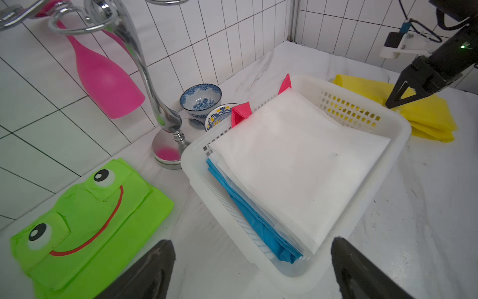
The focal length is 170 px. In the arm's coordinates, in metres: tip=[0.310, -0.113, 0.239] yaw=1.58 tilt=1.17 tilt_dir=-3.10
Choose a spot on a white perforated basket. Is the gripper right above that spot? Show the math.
White perforated basket: at (403, 129)
Where the gripper would land: (256, 279)
Error right in the image ≈ 0.268 m
Error up in the image ≈ 0.190 m
Image right, in the arm's axes = (cos(yaw), sin(yaw)) = (cos(1.58), sin(1.58)) = (-0.009, 1.000)
Image up, in the arm's axes = (-sin(yaw), cos(yaw)) = (-1.000, -0.009)
Move = error right · image right + error up · image up = 0.268 · (-0.009, 1.000) + 0.190 · (-1.000, -0.009) = (-0.192, 0.266) m
New position = tip + move = (0.310, -0.113) + (-0.192, 0.266) = (0.118, 0.153) m
Distance to move = √((-0.192)² + 0.266²) = 0.328 m
Lined up (within 0.02 m)? 0.328 ≥ 0.02, so no
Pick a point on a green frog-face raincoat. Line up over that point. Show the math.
Green frog-face raincoat: at (90, 219)
Where the gripper would land: (256, 279)
Error right in the image ≈ -0.312 m
Error up in the image ≈ 0.087 m
Image right, in the arm's axes = (cos(yaw), sin(yaw)) = (cos(1.58), sin(1.58)) = (-0.009, 1.000)
Image up, in the arm's axes = (-sin(yaw), cos(yaw)) = (-1.000, -0.009)
Move = error right · image right + error up · image up = -0.312 · (-0.009, 1.000) + 0.087 · (-1.000, -0.009) = (-0.084, -0.313) m
New position = tip + move = (0.310, -0.113) + (-0.084, -0.313) = (0.226, -0.426) m
Distance to move = √((-0.084)² + (-0.313)²) = 0.324 m
Lined up to begin with (within 0.02 m)? 0.324 ≥ 0.02, so no
